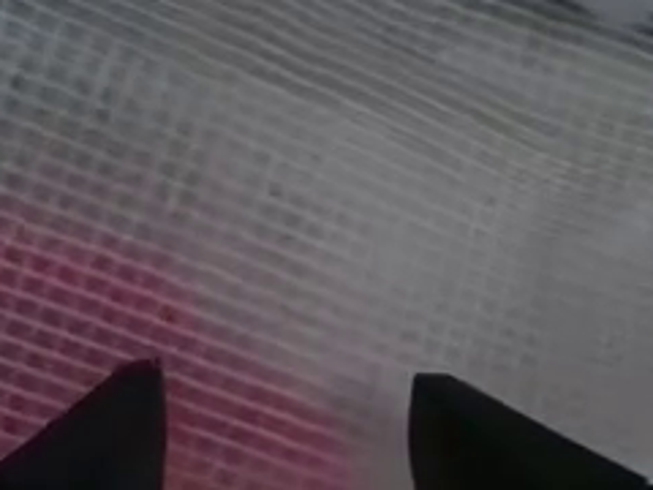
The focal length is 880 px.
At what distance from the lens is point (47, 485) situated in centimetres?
7.0

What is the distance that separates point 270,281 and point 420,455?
0.125ft

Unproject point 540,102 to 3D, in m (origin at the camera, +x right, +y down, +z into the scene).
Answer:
(0.033, -0.023, 0.146)

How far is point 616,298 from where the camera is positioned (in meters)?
0.144

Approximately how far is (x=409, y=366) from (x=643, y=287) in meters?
0.039

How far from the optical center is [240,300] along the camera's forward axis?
130mm

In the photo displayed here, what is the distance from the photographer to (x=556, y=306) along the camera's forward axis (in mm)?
142

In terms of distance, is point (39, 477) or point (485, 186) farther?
point (485, 186)

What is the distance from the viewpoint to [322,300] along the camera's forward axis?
13.3cm

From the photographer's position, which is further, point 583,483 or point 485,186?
point 485,186

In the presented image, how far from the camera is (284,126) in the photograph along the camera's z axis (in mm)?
135

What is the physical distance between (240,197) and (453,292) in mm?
35

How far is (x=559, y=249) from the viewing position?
0.469ft

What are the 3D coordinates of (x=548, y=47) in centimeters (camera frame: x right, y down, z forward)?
(3.4, -3.1, 14.7)

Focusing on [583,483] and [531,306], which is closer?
[583,483]

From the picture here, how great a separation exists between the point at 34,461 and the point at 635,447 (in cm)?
10.1

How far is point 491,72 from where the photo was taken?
0.476 feet

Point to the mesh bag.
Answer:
(278,227)
